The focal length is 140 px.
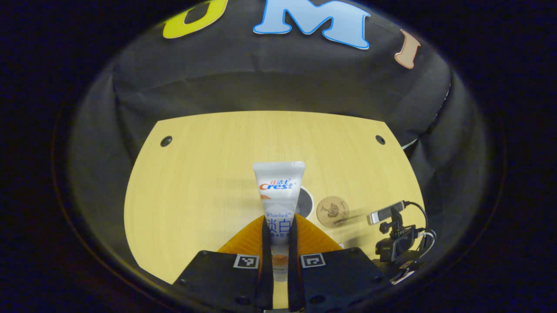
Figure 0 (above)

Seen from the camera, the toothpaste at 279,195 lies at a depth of 11.4 cm.
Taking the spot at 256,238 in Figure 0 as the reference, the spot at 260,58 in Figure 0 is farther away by 26.5 cm.
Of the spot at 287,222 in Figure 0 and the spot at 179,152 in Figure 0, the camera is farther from the spot at 179,152 in Figure 0.
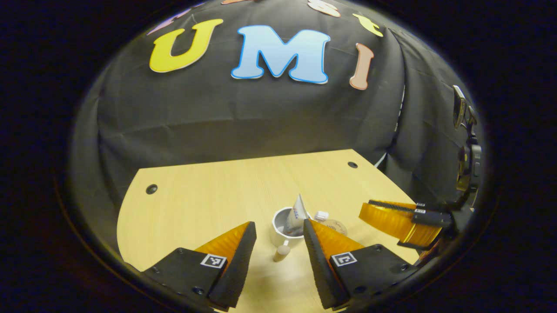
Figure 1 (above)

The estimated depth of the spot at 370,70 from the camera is 49.7 cm.
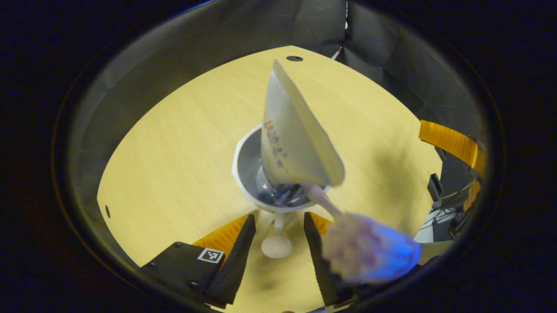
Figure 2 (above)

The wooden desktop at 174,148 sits 26.1 cm from the camera.
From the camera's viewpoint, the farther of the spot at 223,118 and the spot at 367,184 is the spot at 223,118.
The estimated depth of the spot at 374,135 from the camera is 25.6 cm.
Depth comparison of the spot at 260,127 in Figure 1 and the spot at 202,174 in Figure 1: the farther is the spot at 260,127 in Figure 1.
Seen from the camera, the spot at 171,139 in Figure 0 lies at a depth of 44.7 cm.
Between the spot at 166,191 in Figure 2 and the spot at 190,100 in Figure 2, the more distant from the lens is the spot at 190,100 in Figure 2.
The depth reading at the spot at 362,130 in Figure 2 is 26.0 cm.
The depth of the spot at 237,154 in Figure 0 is 42.7 cm.
